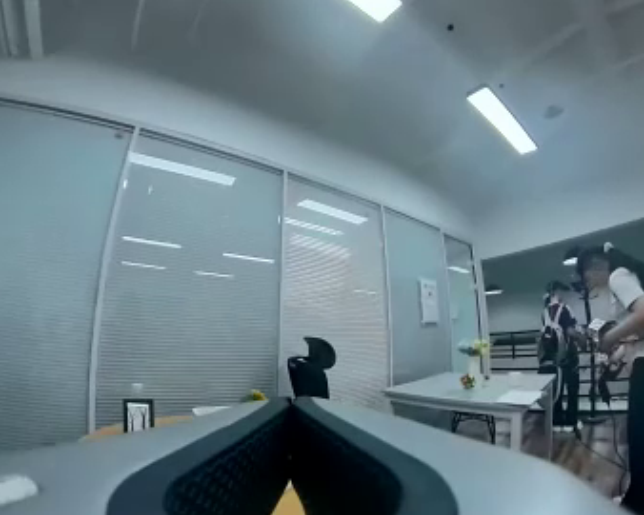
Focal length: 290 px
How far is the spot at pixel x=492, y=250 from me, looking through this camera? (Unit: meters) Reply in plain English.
Its depth is about 3.68 m.
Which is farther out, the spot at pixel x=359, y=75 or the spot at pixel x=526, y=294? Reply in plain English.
Probably the spot at pixel x=526, y=294.
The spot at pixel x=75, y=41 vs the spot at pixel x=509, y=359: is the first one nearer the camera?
yes
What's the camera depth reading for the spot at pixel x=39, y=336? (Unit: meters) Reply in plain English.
0.99 m.
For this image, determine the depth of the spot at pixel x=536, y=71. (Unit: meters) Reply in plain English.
I'd say 2.34 m.
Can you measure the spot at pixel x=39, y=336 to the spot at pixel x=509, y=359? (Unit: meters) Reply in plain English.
4.92 m
